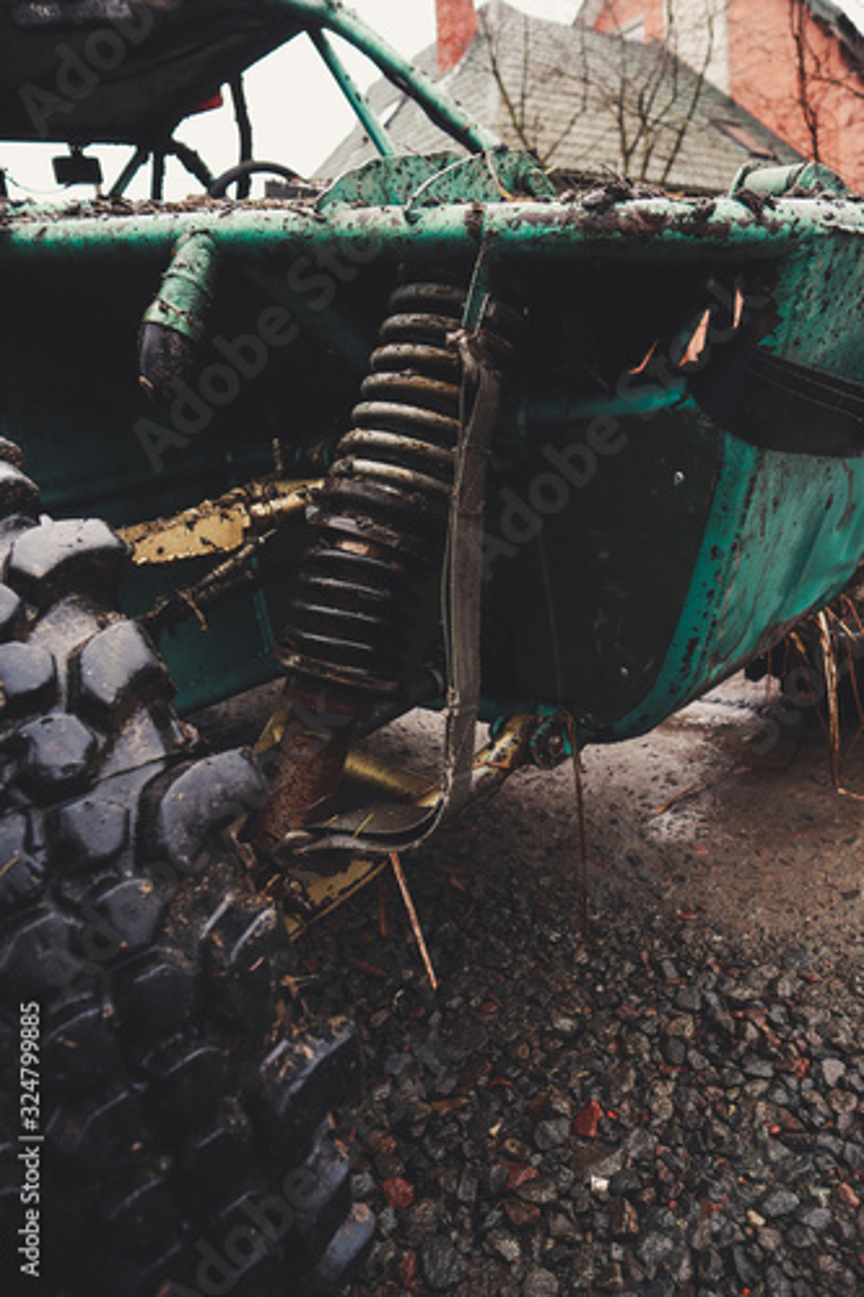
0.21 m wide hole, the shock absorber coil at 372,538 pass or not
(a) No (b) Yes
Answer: b
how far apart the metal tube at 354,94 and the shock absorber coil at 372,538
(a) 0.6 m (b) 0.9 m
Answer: b
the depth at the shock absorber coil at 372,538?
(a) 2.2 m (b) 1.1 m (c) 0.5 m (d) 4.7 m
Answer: b
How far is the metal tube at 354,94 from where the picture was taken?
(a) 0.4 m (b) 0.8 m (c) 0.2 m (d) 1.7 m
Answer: d
